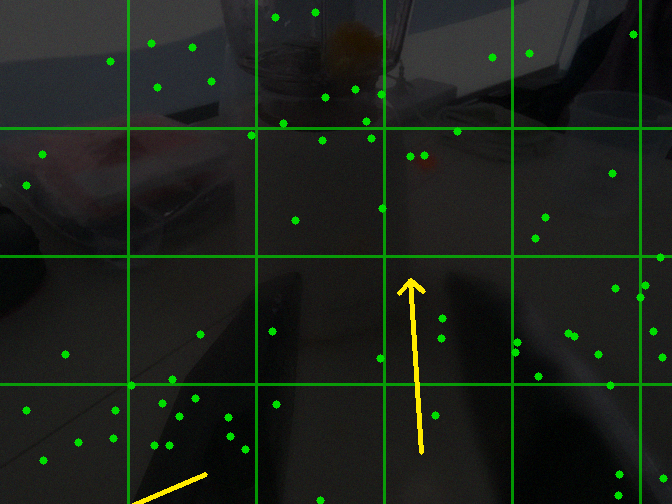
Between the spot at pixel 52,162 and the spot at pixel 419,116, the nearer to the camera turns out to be the spot at pixel 52,162.
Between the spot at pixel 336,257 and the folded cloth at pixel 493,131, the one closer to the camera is the spot at pixel 336,257.
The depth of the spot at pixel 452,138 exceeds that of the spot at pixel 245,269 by 28.8 cm.
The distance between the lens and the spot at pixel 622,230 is 42.9 cm.
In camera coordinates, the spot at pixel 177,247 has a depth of 41.3 cm.
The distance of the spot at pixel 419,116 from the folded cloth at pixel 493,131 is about 11.8 cm.
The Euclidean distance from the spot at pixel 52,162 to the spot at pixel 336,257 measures 34.0 cm.
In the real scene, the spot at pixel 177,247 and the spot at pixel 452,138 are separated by 40.4 cm, point to point.
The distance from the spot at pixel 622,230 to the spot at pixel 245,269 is 39.1 cm.
